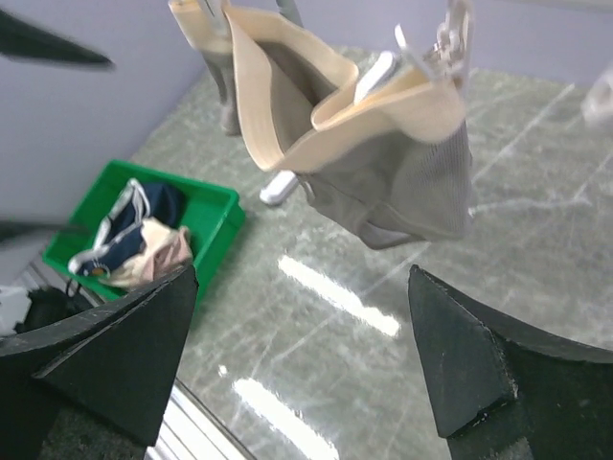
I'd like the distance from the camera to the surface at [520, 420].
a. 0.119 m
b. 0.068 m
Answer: b.
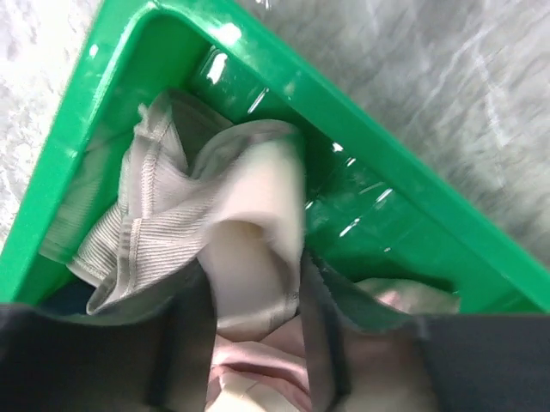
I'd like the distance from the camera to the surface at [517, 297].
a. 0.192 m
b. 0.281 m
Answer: a.
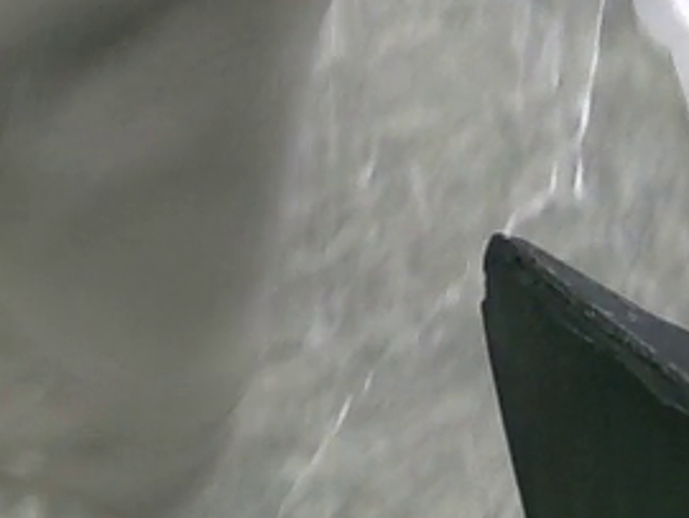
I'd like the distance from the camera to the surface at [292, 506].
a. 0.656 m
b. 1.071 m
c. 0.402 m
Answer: c.
